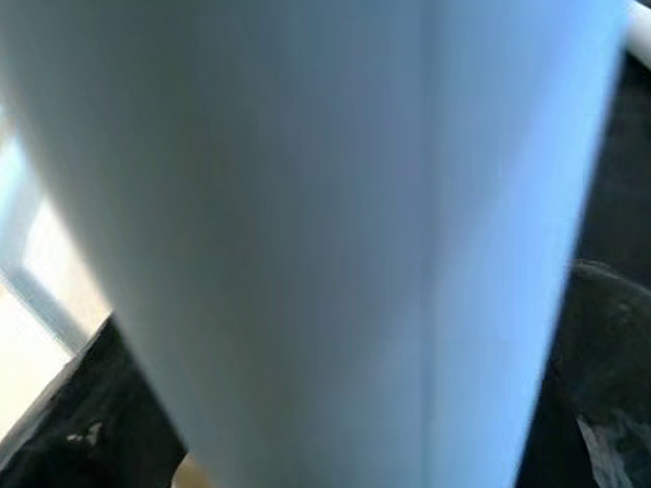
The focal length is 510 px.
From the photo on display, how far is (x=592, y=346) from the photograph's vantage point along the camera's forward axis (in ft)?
0.200

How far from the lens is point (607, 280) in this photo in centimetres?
6.3

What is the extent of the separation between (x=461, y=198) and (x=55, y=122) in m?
0.057

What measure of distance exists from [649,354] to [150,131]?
61 mm

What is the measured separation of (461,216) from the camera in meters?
0.061

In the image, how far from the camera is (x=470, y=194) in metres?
0.062

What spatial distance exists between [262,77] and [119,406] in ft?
0.137

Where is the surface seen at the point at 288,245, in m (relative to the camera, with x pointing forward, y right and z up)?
(0.055, -0.004, 0.000)

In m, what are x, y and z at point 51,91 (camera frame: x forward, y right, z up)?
(0.070, -0.037, 0.021)

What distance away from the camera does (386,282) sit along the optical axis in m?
0.057

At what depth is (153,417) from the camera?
0.220 ft

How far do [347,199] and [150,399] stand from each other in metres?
0.037

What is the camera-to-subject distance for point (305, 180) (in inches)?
2.10

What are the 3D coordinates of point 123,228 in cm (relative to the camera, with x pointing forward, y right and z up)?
(6.5, -2.5, 0.2)

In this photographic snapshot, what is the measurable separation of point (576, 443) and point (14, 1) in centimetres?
9.2

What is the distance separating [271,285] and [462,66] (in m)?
0.033

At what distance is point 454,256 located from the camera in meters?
0.061

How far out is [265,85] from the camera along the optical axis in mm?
51
